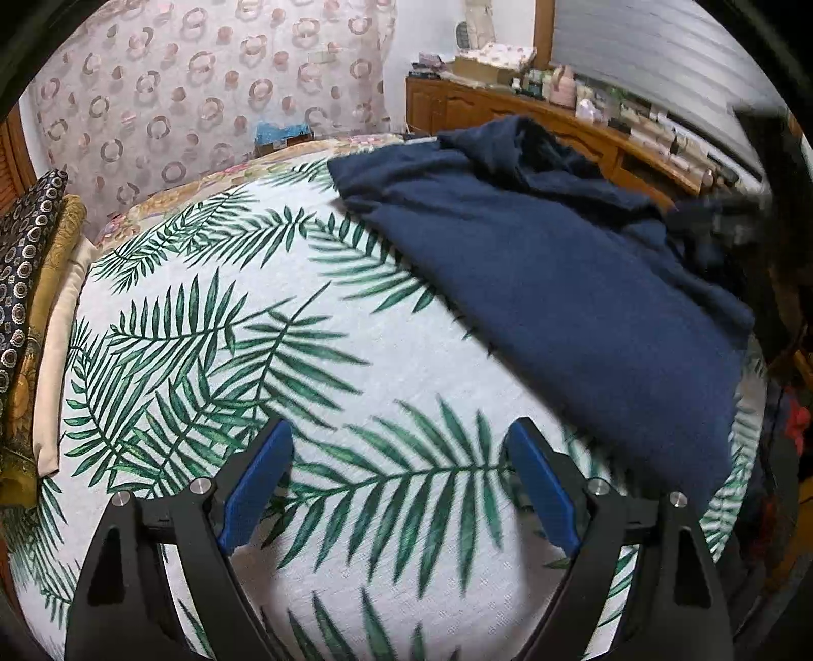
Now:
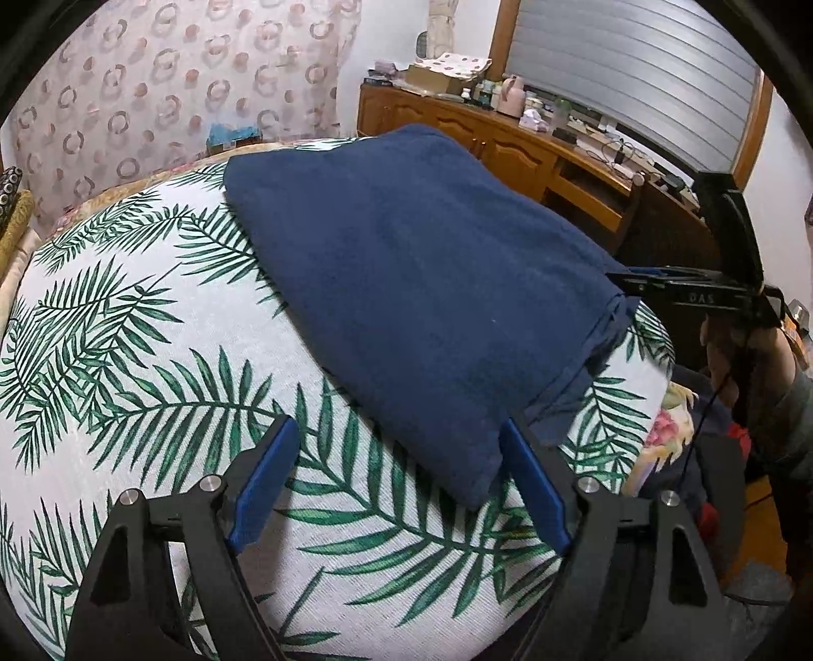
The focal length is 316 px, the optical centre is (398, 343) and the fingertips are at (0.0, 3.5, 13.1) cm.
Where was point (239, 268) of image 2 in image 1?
[418, 292]
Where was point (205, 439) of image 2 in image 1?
[452, 512]
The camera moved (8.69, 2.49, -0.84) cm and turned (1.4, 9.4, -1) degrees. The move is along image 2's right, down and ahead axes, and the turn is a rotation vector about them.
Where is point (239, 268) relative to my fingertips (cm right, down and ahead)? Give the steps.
Same point in image 1: (418, 292)
Lens distortion: too large to triangulate
Estimated depth ≈ 18.4 cm
Right of the camera ≈ -10.4 cm
Down from the camera ≈ -4.9 cm
Offset = (right, down, depth) - fingertips = (-10.4, -4.9, 18.4) - (0.0, 3.5, 13.1) = (-10.4, -8.4, 5.3) cm
Would the fingertips close on that exact spot? no
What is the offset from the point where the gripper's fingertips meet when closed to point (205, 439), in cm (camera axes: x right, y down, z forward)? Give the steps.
Same point in image 1: (452, 512)
Lens distortion: too large to triangulate
Estimated depth ≈ 11.5 cm
Right of the camera ≈ -8.5 cm
Down from the camera ≈ 4.2 cm
Offset = (right, down, depth) - fingertips = (-8.5, 4.2, 11.5) - (0.0, 3.5, 13.1) = (-8.5, 0.7, -1.6) cm
Would the fingertips close on that exact spot? no
